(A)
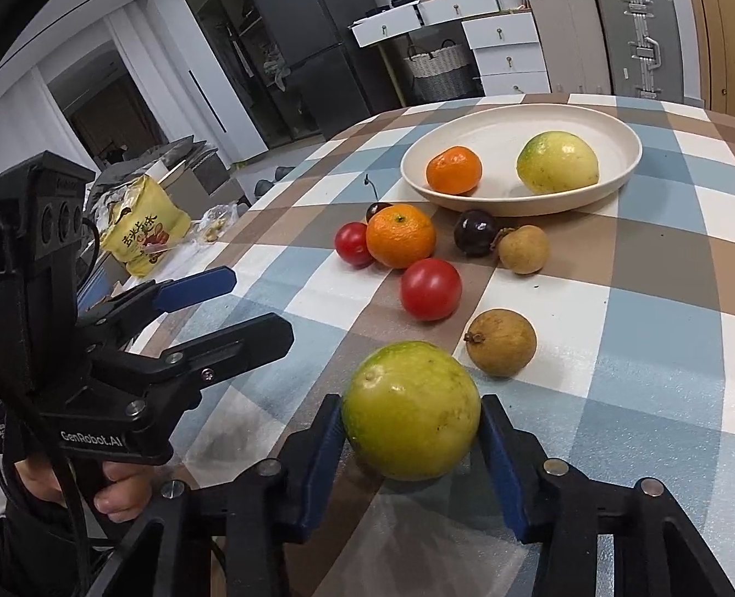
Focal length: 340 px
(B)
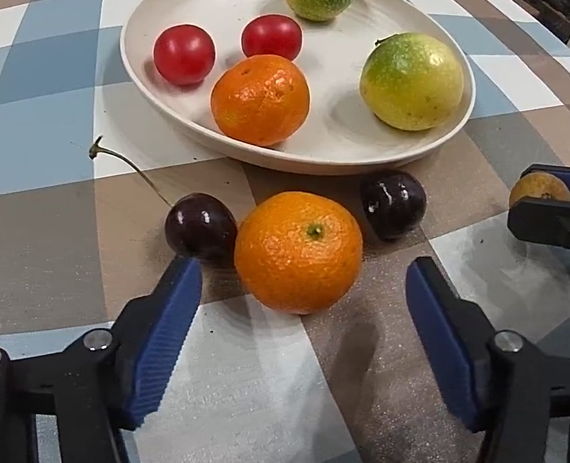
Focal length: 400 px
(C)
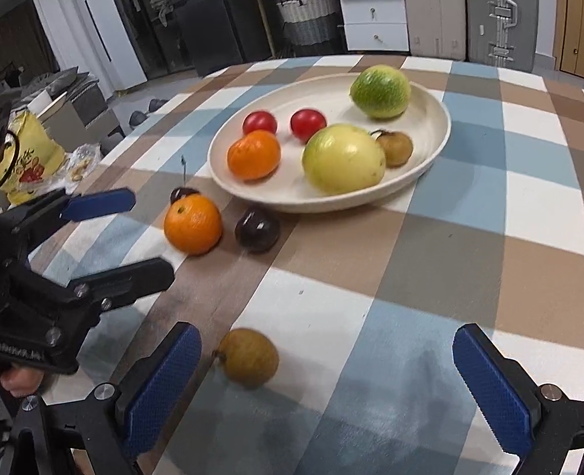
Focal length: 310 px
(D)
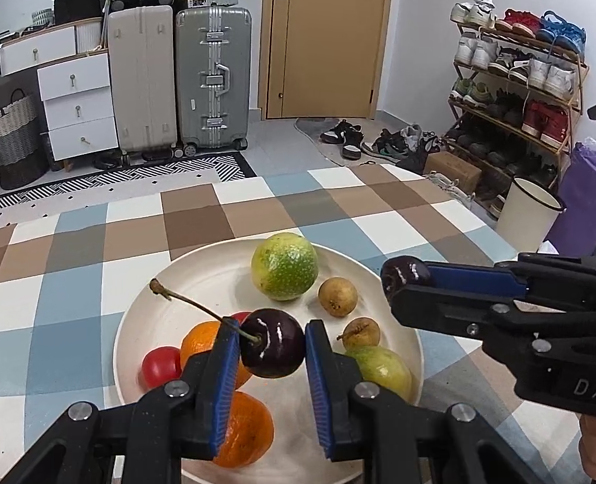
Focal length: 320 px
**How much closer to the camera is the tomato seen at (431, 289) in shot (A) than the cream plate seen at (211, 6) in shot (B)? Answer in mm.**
106 mm

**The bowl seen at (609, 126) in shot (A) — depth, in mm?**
263 mm

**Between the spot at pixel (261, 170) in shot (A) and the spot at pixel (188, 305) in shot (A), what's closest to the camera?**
the spot at pixel (188, 305) in shot (A)

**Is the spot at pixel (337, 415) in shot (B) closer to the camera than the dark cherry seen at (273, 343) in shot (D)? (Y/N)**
N

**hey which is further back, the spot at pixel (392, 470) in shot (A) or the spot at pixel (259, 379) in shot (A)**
the spot at pixel (259, 379) in shot (A)

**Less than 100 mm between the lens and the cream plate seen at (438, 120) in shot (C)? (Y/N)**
N

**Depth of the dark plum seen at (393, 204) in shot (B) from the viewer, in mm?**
202 mm

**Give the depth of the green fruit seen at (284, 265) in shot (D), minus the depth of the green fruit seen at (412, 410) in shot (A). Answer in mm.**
201 mm

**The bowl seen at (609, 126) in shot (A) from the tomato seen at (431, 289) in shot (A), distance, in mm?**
297 mm

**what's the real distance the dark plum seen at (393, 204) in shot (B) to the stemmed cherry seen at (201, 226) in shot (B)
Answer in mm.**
98 mm

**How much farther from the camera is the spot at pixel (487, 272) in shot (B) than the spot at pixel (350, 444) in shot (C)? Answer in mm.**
74 mm

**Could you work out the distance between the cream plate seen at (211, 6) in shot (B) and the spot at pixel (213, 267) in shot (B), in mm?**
246 mm

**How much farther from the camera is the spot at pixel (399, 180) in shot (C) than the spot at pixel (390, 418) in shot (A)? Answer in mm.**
115 mm

